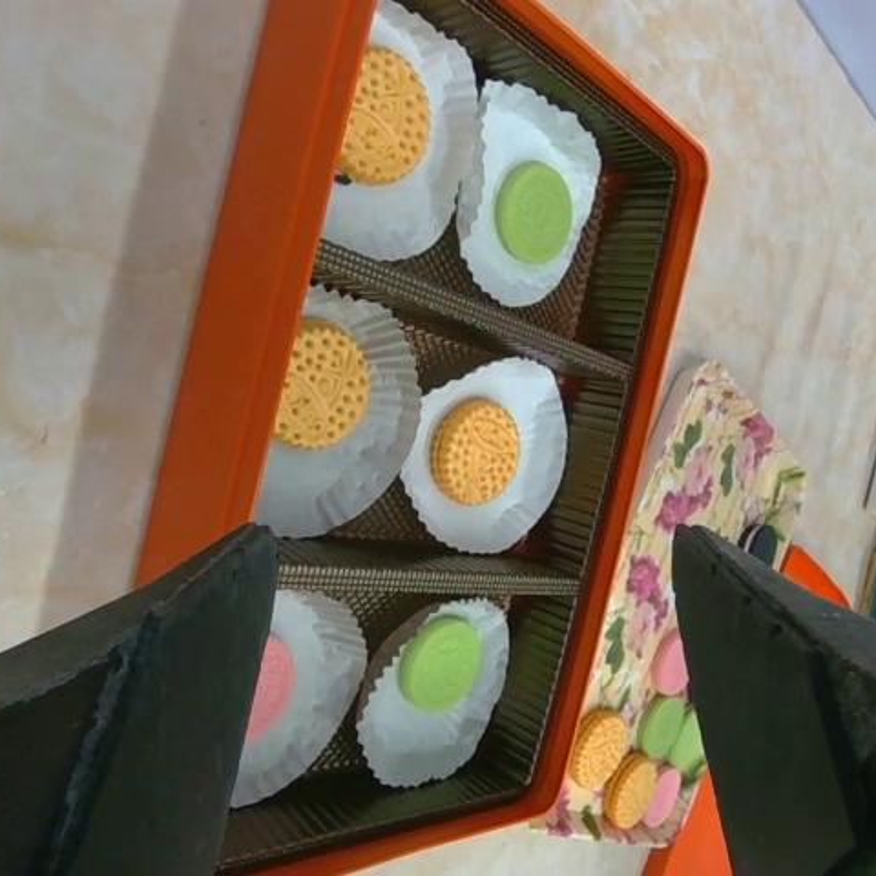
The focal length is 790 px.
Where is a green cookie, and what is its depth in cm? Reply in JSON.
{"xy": [535, 196], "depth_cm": 35.7}
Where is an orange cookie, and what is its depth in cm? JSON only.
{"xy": [604, 730], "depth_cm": 47.5}
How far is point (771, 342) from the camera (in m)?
0.57
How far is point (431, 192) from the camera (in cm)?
32.0
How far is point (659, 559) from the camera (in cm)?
50.4
